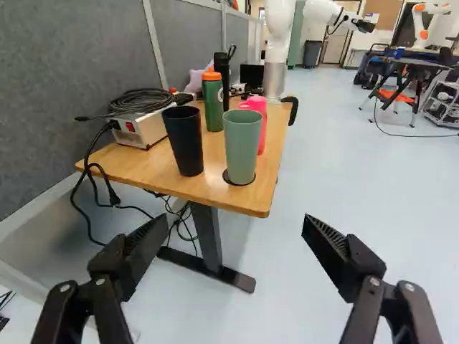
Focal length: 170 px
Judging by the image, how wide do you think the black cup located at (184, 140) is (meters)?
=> Around 0.075 m
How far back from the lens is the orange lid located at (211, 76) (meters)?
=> Around 0.579 m
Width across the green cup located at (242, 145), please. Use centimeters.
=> Around 7.5 cm
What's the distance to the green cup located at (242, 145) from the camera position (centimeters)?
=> Around 36.9 cm
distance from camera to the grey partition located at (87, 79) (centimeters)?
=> Around 54.0 cm
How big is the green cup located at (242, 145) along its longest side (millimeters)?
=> Around 182 mm
